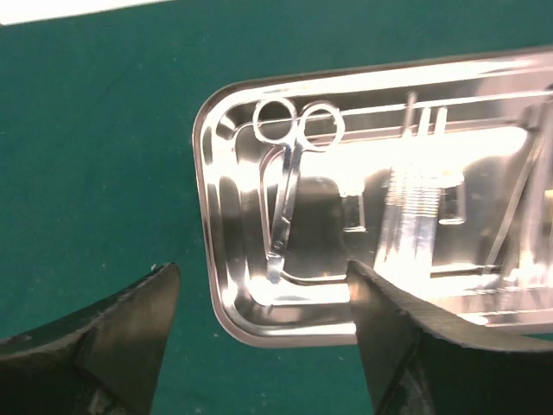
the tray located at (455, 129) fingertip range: 14.5 centimetres
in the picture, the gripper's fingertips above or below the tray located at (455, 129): below
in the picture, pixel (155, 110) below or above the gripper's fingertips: above
